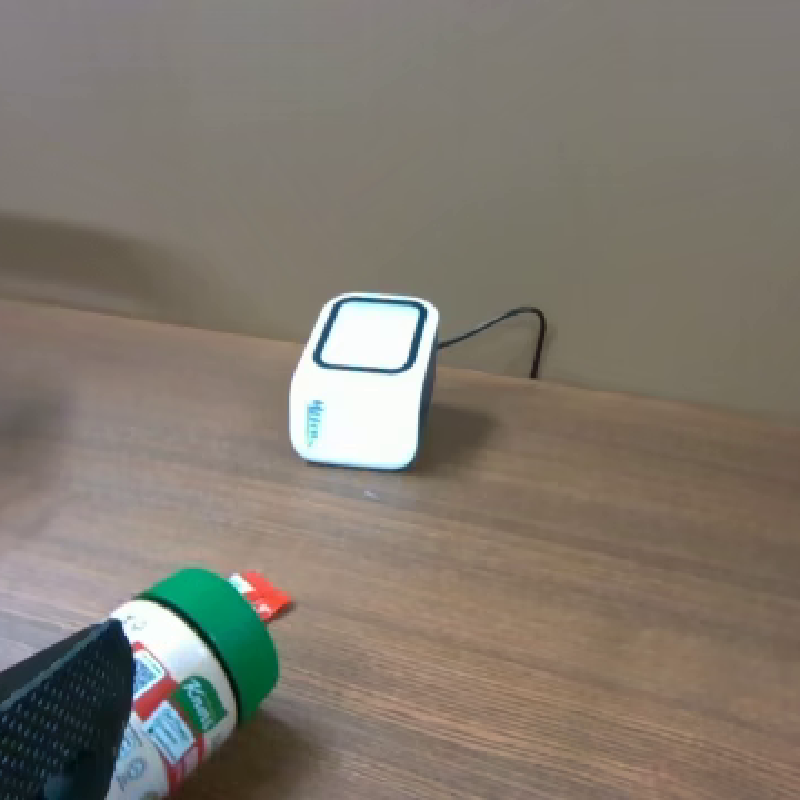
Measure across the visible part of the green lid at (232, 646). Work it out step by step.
True size ≈ 5.7 cm
Edges: (175, 574), (268, 693)
Size in pixels = √((268 - 175)² + (693 - 574)²) = 151 px
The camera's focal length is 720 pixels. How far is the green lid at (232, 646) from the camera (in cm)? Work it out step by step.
Depth = focal length × true size / size in pixels = 720 × 5.7 / 151 = 27.2 cm
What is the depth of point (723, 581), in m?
0.41
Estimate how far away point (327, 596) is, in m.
0.38
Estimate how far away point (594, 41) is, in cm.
52.9
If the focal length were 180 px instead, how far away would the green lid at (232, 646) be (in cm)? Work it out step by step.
Depth = focal length × true size / size in pixels = 180 × 5.7 / 151 = 6.8 cm
